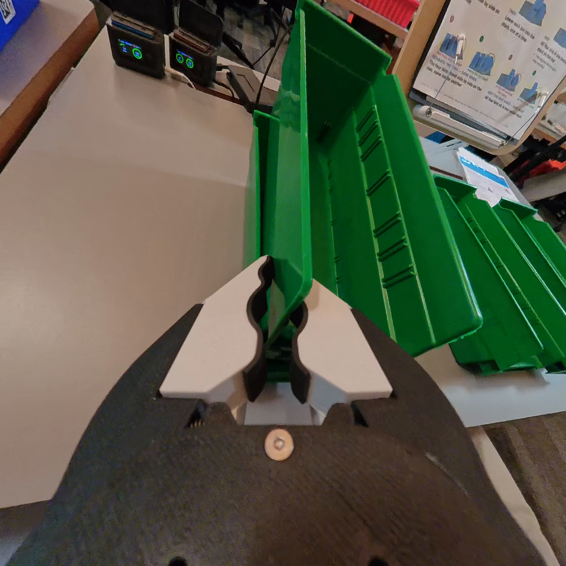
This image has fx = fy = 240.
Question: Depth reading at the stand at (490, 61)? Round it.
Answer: It's 38 cm away.

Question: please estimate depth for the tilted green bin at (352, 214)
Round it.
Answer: It's roughly 23 cm from the lens.

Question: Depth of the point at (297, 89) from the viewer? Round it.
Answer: Close to 16 cm.

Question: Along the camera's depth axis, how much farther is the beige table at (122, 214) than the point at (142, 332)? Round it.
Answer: 5 cm behind.

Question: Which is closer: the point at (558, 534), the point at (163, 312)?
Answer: The point at (163, 312), I think.

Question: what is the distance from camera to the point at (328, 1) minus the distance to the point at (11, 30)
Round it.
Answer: About 91 cm further away.

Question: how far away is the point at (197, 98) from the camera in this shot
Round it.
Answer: The point at (197, 98) sits about 43 cm away.

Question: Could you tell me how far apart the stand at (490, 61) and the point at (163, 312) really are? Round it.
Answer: I'd say 60 cm.

